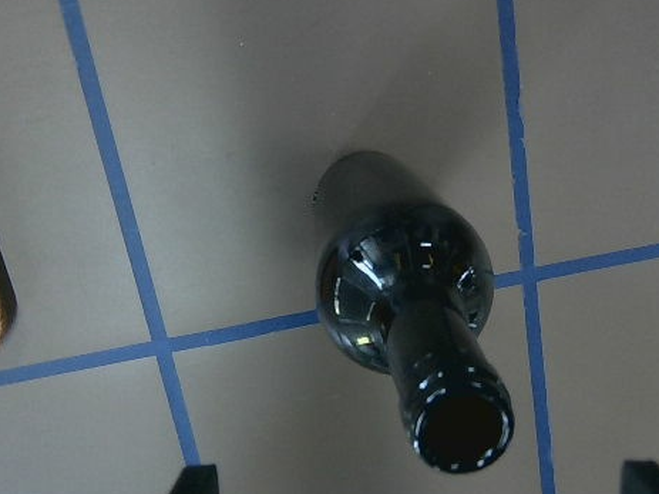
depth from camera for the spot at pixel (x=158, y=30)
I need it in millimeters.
373 millimeters.
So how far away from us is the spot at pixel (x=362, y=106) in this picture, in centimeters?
39.0 centimeters.
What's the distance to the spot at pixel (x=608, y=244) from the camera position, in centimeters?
42.3 centimeters.
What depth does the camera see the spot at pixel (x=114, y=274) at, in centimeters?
41.3 centimeters.
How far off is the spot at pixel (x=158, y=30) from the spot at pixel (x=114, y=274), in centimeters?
14.8 centimeters.
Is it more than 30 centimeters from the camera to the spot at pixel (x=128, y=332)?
Yes.
